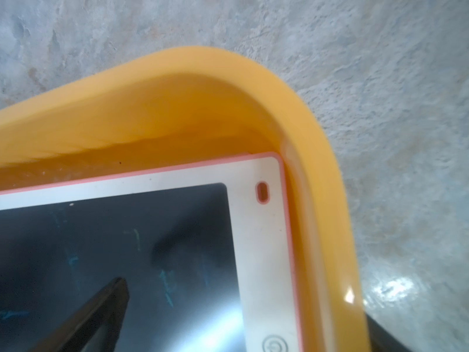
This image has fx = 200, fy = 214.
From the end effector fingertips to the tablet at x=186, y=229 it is 3cm.
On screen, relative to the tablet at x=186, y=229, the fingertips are lower.
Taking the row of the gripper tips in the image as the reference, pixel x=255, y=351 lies below it.
